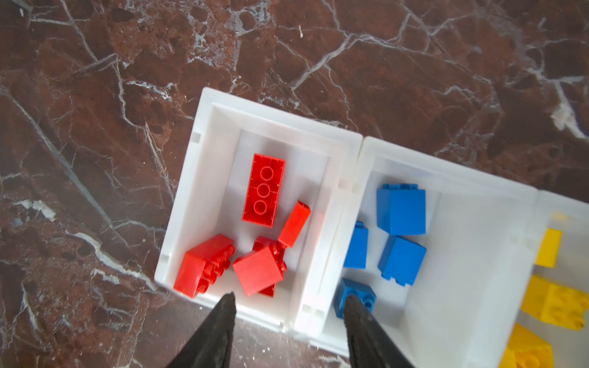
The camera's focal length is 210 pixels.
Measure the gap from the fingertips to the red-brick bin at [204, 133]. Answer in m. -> 0.119
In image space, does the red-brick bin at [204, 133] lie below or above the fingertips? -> above
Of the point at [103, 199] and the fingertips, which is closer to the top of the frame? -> the point at [103, 199]
